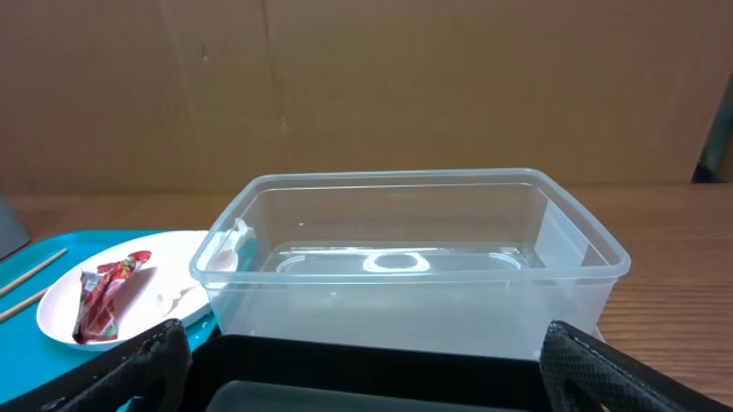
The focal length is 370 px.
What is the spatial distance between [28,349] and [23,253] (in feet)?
0.596

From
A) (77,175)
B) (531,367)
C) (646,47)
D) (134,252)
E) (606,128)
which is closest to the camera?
(531,367)

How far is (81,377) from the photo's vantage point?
0.064 m

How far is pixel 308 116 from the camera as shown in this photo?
22.83 inches

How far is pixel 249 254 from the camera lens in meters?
0.372

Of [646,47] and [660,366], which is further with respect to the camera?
[646,47]

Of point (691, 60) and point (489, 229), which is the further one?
point (691, 60)

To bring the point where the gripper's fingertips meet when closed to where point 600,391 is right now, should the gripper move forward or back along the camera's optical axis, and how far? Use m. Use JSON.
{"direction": "back", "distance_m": 0.023}

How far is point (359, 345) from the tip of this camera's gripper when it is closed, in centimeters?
20.6

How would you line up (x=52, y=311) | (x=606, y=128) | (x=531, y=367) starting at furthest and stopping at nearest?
(x=606, y=128) → (x=52, y=311) → (x=531, y=367)

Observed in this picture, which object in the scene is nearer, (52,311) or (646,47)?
(52,311)

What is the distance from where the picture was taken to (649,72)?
1.710 ft

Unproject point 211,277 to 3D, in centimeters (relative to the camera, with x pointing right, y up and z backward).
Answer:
(-10.8, -5.2, -26.4)

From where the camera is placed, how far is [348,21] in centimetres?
51.5

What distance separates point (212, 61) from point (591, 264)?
54.6 centimetres

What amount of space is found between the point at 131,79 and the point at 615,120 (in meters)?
0.742

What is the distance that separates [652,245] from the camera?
17.23 inches

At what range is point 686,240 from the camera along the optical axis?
443 millimetres

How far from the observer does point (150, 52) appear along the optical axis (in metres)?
0.549

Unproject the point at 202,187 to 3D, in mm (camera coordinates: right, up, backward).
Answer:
(-281, 31, -648)

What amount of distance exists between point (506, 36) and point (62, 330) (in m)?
0.620

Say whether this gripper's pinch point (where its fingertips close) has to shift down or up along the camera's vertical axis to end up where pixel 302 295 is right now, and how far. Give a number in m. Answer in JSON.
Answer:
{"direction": "down", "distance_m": 0.030}

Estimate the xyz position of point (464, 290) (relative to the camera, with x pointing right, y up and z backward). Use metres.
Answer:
(0.070, -0.059, -0.256)

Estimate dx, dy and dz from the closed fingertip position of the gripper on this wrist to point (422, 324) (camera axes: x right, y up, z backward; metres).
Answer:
(0.044, -0.054, -0.179)

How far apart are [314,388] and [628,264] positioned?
239 mm

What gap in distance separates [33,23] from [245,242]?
50.6cm

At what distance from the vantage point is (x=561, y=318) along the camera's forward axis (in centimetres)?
26.4
